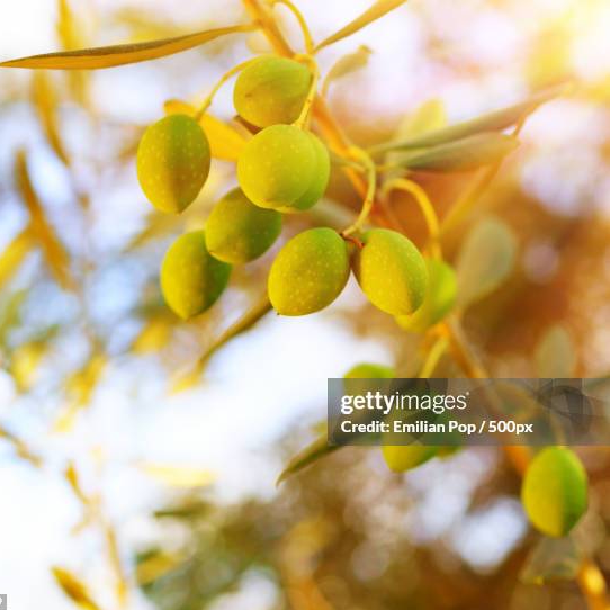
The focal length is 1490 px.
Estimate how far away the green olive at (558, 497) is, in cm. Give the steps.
Edges: (555, 445), (555, 537)
True size ≈ 2.2 cm
Size in the image = 537 − 445 = 92 px
Distance from the camera = focal length × true size ÷ size in the image = 1490 × 2.2 ÷ 92 = 35.6 cm
